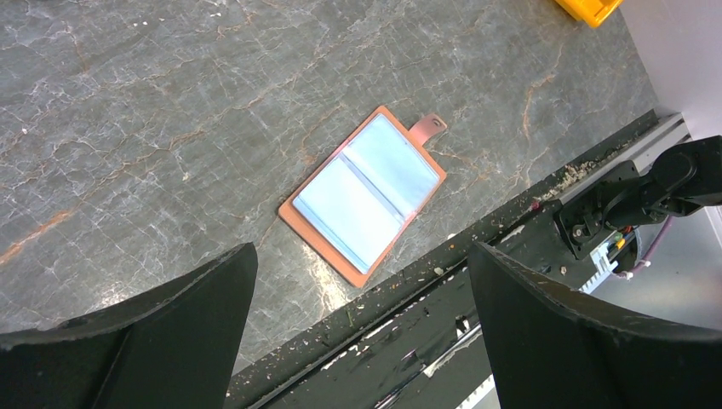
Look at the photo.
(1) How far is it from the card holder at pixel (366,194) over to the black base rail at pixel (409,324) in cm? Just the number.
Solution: 13.4
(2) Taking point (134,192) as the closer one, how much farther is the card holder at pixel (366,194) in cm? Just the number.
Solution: 7.3
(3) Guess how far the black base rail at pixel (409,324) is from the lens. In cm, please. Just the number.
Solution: 36.2
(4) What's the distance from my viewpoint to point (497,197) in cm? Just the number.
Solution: 43.5
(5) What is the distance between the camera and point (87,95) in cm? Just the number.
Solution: 27.6
